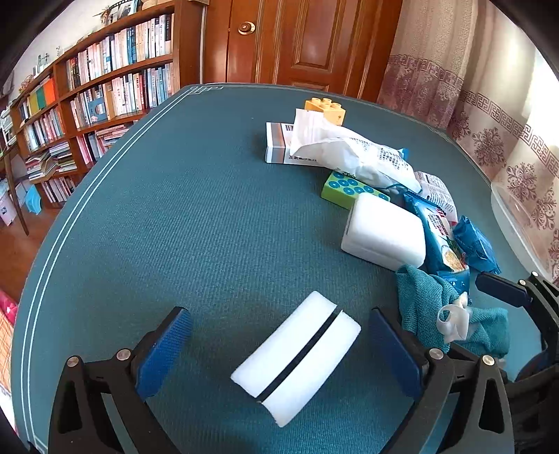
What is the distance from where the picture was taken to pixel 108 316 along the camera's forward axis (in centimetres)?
10.3

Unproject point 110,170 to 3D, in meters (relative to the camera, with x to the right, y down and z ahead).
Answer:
(-0.206, -0.090, 0.186)

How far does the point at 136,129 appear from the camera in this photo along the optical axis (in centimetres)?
24.8

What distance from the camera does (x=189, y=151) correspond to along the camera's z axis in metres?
0.214

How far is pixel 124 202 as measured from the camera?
0.528 feet

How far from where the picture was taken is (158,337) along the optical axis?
7.6 centimetres

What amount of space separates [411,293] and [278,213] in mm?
115

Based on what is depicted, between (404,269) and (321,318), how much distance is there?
8.7cm

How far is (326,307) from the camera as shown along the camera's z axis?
8.7cm

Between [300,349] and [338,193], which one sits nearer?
[300,349]

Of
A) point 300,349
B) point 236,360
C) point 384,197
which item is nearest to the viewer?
point 300,349

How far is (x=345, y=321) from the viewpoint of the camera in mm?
85

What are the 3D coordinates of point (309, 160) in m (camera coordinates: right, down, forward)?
(0.028, -0.086, 0.203)

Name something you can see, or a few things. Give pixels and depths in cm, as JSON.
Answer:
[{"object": "bench", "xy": [195, 216], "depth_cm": 15.9}, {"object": "white sponge", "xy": [297, 358], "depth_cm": 7.6}]

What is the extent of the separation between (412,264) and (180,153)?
25.3cm

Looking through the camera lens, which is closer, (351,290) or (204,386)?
(204,386)

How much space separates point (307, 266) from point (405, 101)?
739mm

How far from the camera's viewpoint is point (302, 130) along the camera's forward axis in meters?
0.181
